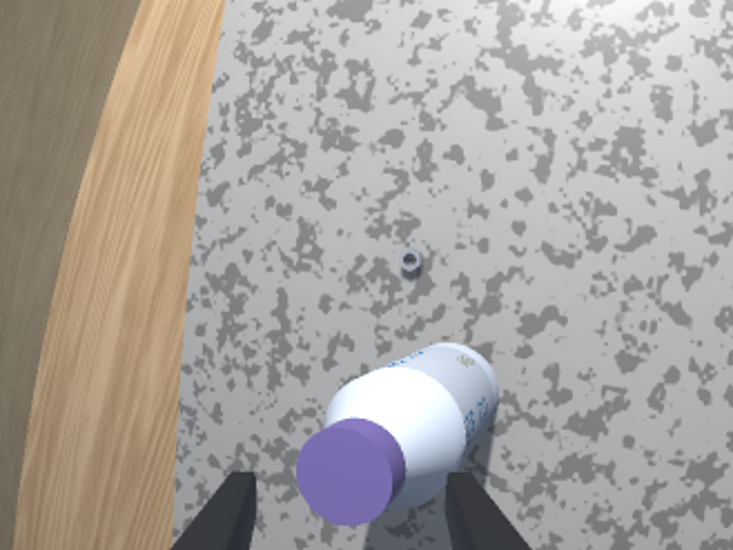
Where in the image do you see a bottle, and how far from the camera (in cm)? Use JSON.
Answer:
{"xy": [397, 435], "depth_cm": 19.0}

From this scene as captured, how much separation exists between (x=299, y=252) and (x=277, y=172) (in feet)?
0.14

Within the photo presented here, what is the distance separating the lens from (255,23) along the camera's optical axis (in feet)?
1.09

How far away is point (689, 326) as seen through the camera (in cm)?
26.0

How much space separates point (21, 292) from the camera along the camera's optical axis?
52.15 inches

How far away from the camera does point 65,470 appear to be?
393 mm

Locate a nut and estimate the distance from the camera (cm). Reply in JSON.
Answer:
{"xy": [404, 261], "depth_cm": 30.2}

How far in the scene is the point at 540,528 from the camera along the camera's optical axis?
0.28 m

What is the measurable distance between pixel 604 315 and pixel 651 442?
0.204 ft

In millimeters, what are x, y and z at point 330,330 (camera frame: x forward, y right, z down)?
(320, -18, 28)

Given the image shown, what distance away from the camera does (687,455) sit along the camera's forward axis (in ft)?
0.85

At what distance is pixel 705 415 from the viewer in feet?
0.84

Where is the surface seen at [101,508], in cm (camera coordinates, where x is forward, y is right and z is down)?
(38.2, -17.5, 15.3)

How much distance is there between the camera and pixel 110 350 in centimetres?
37.4
